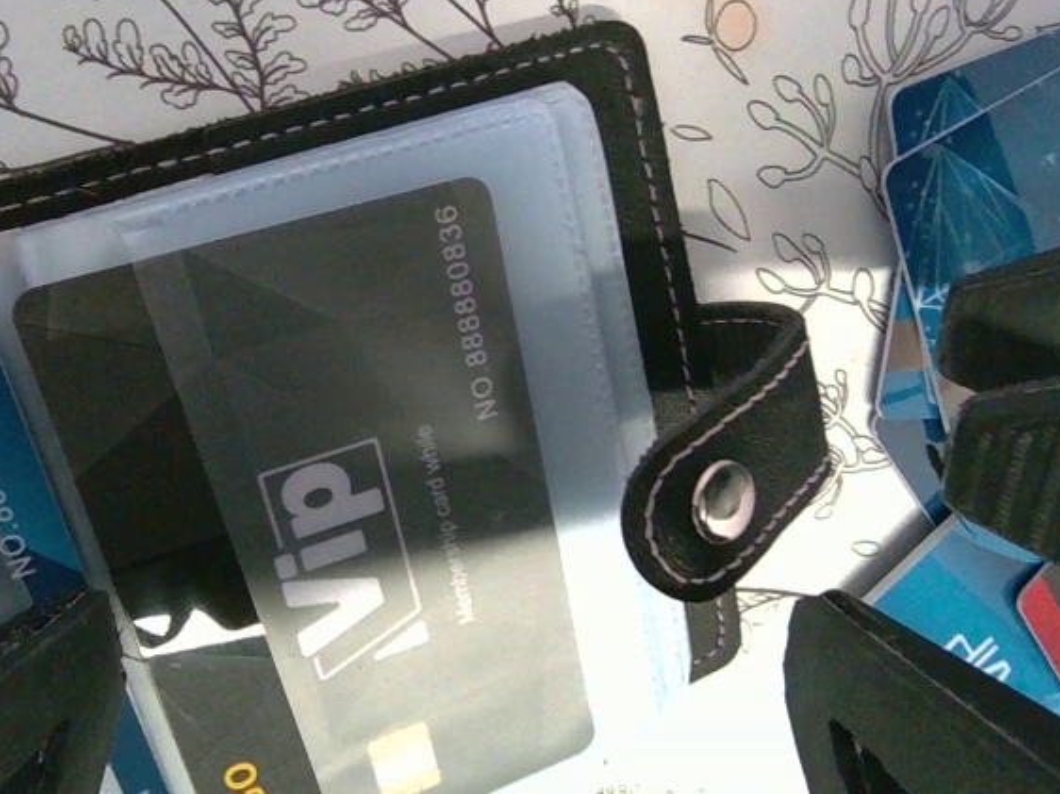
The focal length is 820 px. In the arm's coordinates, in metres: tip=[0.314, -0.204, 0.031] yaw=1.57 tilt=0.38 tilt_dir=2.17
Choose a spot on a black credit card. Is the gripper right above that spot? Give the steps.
Black credit card: at (323, 323)
Spot straight below the gripper: (428, 585)
Error right in the image ≈ -0.012 m
Error up in the image ≈ 0.036 m
Image right, in the arm's axes = (cos(yaw), sin(yaw)) = (cos(1.57), sin(1.57)) = (0.001, 1.000)
Image up, in the arm's axes = (-sin(yaw), cos(yaw)) = (-1.000, 0.001)
Move = error right × image right + error up × image up = -0.012 × (0.001, 1.000) + 0.036 × (-1.000, 0.001) = (-0.036, -0.012) m
Target = tip + move = (0.314, -0.204) + (-0.036, -0.012) = (0.278, -0.216) m
Length of the move = √((-0.036)² + (-0.012)²) = 0.038 m
Lined up (within 0.02 m)? 0.038 ≥ 0.02, so no
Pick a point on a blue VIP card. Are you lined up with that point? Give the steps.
Blue VIP card: at (945, 595)
Spot straight below the gripper: (428, 585)
Error right in the image ≈ 0.100 m
Error up in the image ≈ -0.025 m
Image right, in the arm's axes = (cos(yaw), sin(yaw)) = (cos(1.57), sin(1.57)) = (0.001, 1.000)
Image up, in the arm's axes = (-sin(yaw), cos(yaw)) = (-1.000, 0.001)
Move = error right × image right + error up × image up = 0.100 × (0.001, 1.000) + (-0.025) × (-1.000, 0.001) = (0.025, 0.100) m
Target = tip + move = (0.314, -0.204) + (0.025, 0.100) = (0.339, -0.104) m
Length of the move = √(0.025² + 0.100²) = 0.103 m
Lined up (within 0.02 m)? 0.103 ≥ 0.02, so no
